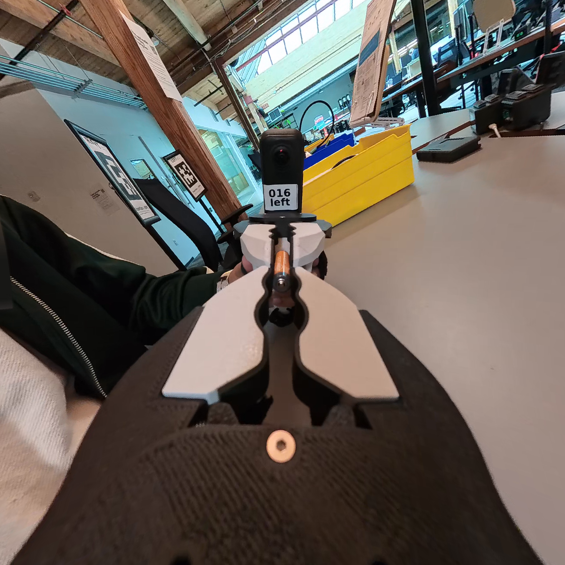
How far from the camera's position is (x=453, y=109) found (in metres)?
3.324

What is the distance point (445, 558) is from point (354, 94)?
1.485 metres

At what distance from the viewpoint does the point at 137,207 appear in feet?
2.488

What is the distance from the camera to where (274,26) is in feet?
14.865

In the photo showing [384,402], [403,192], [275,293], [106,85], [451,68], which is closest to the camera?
[384,402]

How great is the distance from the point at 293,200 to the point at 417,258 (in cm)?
16.2

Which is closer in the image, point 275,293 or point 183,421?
point 183,421

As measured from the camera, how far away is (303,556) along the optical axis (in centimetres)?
3.8

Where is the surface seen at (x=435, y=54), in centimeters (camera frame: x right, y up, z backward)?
(238.0, 353.1, -367.7)

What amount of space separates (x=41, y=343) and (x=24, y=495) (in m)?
0.132

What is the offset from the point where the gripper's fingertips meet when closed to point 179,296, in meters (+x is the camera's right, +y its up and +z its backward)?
(-0.144, -0.026, -0.188)

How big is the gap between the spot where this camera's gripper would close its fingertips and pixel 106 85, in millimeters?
5991

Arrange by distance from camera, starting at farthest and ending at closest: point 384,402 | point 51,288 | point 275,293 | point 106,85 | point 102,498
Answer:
point 106,85 > point 51,288 > point 275,293 > point 384,402 > point 102,498

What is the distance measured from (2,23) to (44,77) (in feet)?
1.607

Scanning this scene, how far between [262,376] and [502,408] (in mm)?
155

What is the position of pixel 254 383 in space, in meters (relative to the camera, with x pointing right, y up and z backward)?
(-0.008, -0.030, -0.070)

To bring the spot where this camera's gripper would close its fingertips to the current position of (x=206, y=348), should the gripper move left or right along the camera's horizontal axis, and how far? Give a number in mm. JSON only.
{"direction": "left", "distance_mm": 25}

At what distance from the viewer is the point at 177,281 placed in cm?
35.3

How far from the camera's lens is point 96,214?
372.0cm

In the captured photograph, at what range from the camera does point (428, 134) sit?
2.325 ft

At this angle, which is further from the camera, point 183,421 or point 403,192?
point 403,192

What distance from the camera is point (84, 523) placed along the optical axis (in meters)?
0.040

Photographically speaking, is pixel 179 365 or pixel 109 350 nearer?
pixel 179 365

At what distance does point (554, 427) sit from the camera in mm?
122

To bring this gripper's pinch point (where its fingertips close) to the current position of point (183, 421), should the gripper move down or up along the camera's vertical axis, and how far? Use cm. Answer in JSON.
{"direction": "down", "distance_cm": 4.1}

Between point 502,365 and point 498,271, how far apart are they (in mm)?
101

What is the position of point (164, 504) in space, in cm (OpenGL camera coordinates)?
(-2.1, -4.0, -4.2)
